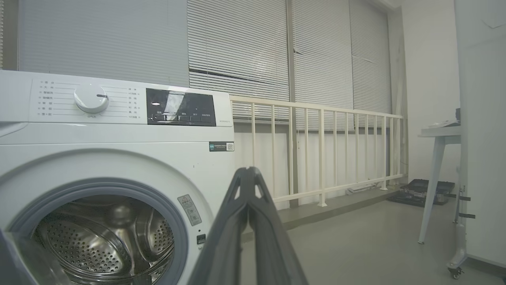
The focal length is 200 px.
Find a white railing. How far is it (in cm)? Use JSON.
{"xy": [369, 159], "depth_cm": 202.3}
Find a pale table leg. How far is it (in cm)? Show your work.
Location: (440, 143)
Edges: (423, 243), (441, 136)
Size in the image = sqrt((441 - 423)^2 + (243 - 136)^2) = 109 px
Actual size ≈ 66.3 cm
Distance = focal length * actual size / size in the image = 200 * 66.3 / 109 = 121.7 cm
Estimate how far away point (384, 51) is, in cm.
235.0
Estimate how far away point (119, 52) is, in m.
1.112
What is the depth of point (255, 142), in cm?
148.1
